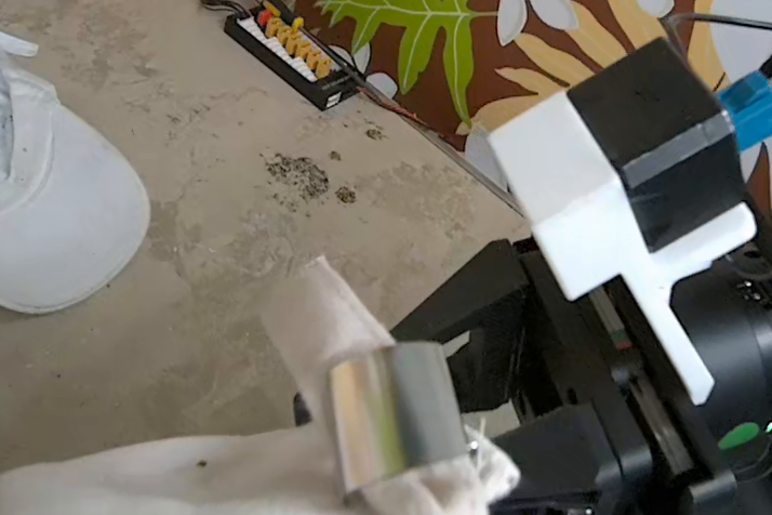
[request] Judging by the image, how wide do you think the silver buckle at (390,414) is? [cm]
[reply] Approx. 1.7 cm.
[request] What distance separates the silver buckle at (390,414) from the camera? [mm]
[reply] Approx. 97 mm.
